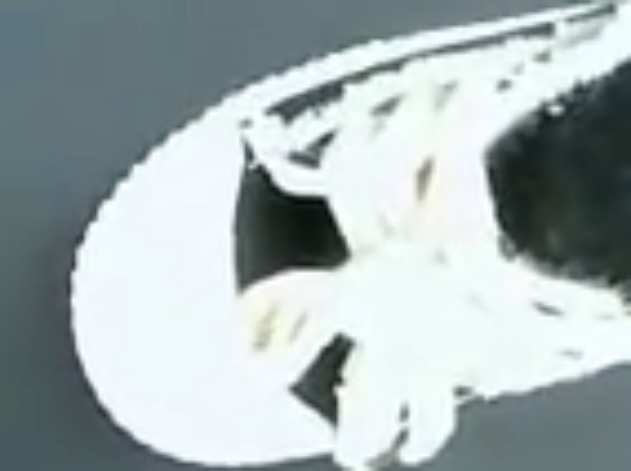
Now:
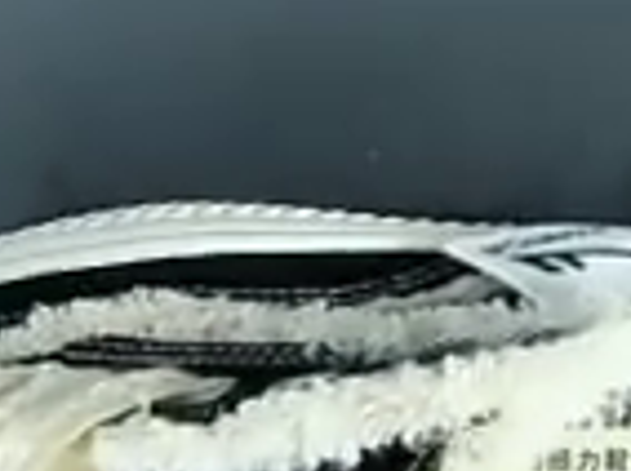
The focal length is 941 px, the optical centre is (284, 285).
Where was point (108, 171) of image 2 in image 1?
[277, 40]
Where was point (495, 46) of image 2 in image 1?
out of view
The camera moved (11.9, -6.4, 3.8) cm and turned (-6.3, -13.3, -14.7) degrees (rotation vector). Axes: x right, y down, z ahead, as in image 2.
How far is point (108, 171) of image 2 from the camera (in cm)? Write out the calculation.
Same point in image 1: (277, 40)
Lens distortion: too large to triangulate
Estimated depth ≈ 20.9 cm
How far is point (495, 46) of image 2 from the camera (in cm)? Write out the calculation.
Same point in image 1: out of view, so can't triangulate
Estimated depth ≈ 18.7 cm
